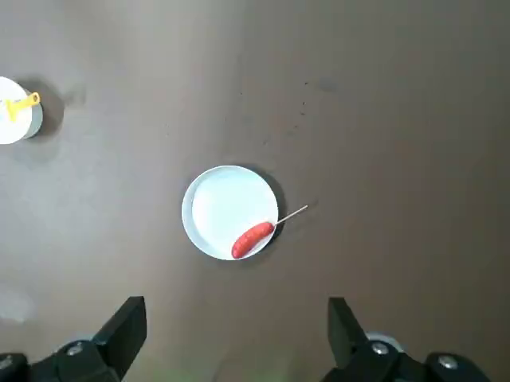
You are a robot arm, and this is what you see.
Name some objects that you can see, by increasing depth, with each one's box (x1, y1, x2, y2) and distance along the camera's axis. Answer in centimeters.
1. white cup: [0, 76, 43, 144]; 55.6 cm
2. yellow plastic utensil: [6, 92, 41, 122]; 56.6 cm
3. red sausage on stick: [232, 205, 308, 259]; 57.7 cm
4. white plate: [182, 166, 278, 260]; 59.5 cm

